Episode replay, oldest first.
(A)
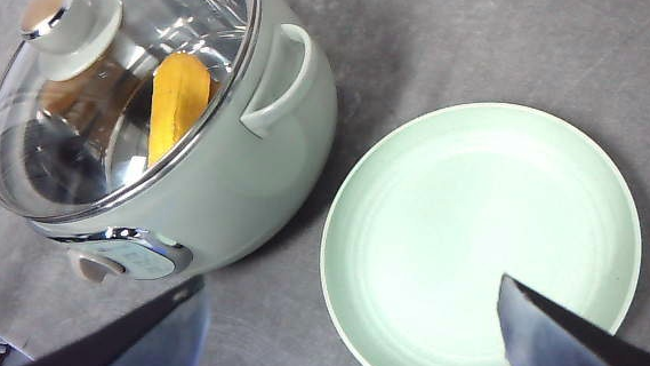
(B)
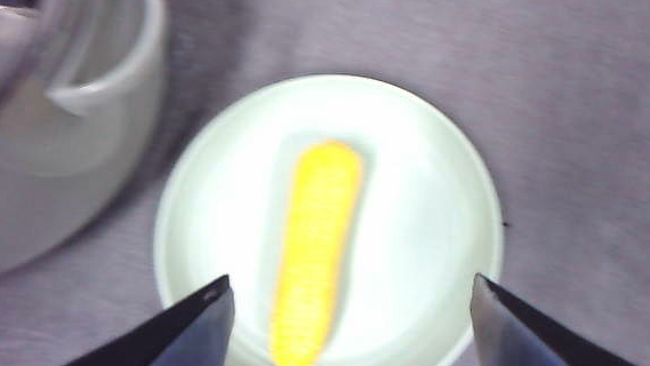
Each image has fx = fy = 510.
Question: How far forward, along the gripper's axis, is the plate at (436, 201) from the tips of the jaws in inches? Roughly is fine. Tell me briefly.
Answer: 7 inches more.

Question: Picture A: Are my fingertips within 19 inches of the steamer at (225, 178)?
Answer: yes

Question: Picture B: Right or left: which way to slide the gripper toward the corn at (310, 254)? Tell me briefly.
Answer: I'd say left.

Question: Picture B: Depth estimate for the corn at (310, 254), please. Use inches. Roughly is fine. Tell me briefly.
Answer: It's roughly 11 inches from the lens.

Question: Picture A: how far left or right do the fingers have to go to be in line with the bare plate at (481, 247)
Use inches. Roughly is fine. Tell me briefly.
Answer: Should be 3 inches to the right.

